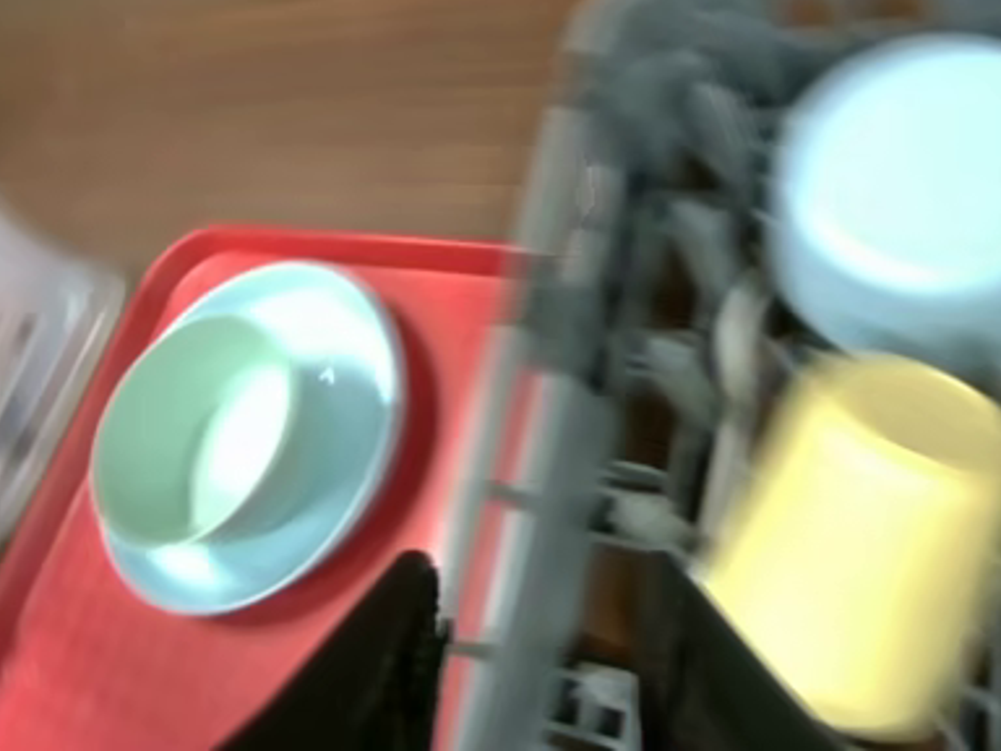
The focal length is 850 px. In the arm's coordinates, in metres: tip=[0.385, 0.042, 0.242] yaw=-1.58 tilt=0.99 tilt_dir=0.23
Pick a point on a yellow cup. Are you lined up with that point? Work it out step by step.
Yellow cup: at (882, 517)
Going straight down, the gripper lands at: (777, 708)
Error right in the image ≈ 0.042 m
Error up in the image ≈ 0.036 m
Image right, in the arm's axes = (cos(yaw), sin(yaw)) = (cos(-1.58), sin(-1.58)) = (-0.009, -1.000)
Image up, in the arm's axes = (-sin(yaw), cos(yaw)) = (1.000, -0.009)
Move = error right × image right + error up × image up = 0.042 × (-0.009, -1.000) + 0.036 × (1.000, -0.009) = (0.036, -0.042) m
Target = tip + move = (0.385, 0.042) + (0.036, -0.042) = (0.421, 0.000) m
Length of the move = √(0.036² + (-0.042)²) = 0.055 m
Lined up (within 0.02 m)? 0.055 ≥ 0.02, so no
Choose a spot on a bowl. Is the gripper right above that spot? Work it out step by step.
Bowl: at (191, 462)
Going straight down, the gripper lands at: (777, 708)
Error right in the image ≈ -0.290 m
Error up in the image ≈ 0.120 m
Image right, in the arm's axes = (cos(yaw), sin(yaw)) = (cos(-1.58), sin(-1.58)) = (-0.009, -1.000)
Image up, in the arm's axes = (-sin(yaw), cos(yaw)) = (1.000, -0.009)
Move = error right × image right + error up × image up = -0.290 × (-0.009, -1.000) + 0.120 × (1.000, -0.009) = (0.123, 0.289) m
Target = tip + move = (0.385, 0.042) + (0.123, 0.289) = (0.508, 0.331) m
Length of the move = √(0.123² + 0.289²) = 0.314 m
Lined up (within 0.02 m)? 0.314 ≥ 0.02, so no
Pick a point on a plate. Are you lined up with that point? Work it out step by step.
Plate: at (314, 306)
Going straight down, the gripper lands at: (777, 708)
Error right in the image ≈ -0.221 m
Error up in the image ≈ 0.199 m
Image right, in the arm's axes = (cos(yaw), sin(yaw)) = (cos(-1.58), sin(-1.58)) = (-0.009, -1.000)
Image up, in the arm's axes = (-sin(yaw), cos(yaw)) = (1.000, -0.009)
Move = error right × image right + error up × image up = -0.221 × (-0.009, -1.000) + 0.199 × (1.000, -0.009) = (0.201, 0.219) m
Target = tip + move = (0.385, 0.042) + (0.201, 0.219) = (0.586, 0.261) m
Length of the move = √(0.201² + 0.219²) = 0.297 m
Lined up (within 0.02 m)? 0.297 ≥ 0.02, so no
